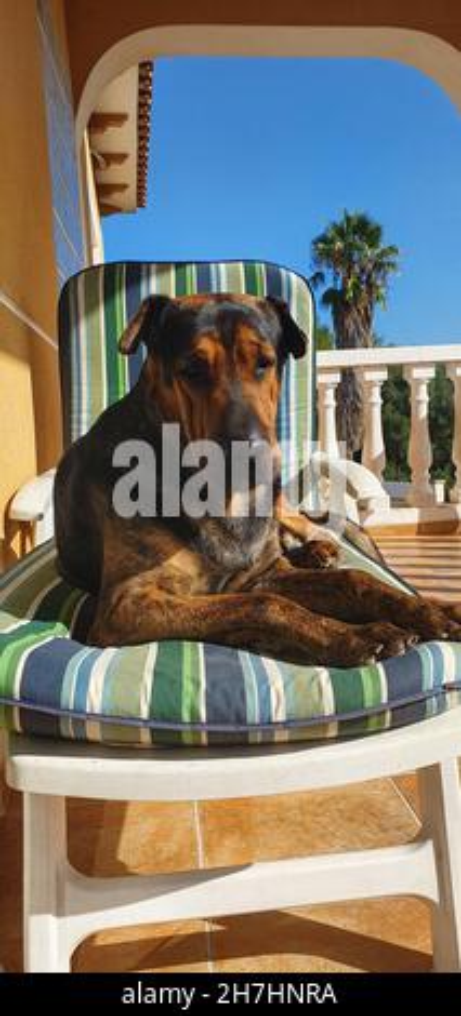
Work out how far the striped cushion @ column 122, row 301 is from the terracotta floor tile @ column 306, row 824. Measure in m.
0.98
Is the separation between the terracotta floor tile @ column 306, row 824 and the camera under 4 meters? (yes/no)
yes
Tell me the distance from the viewpoint to the striped cushion @ column 122, row 301. Measure in m.
2.01
Let me check the distance from the point at column 163, row 277 to the point at column 33, row 764. Measure in m.
1.01
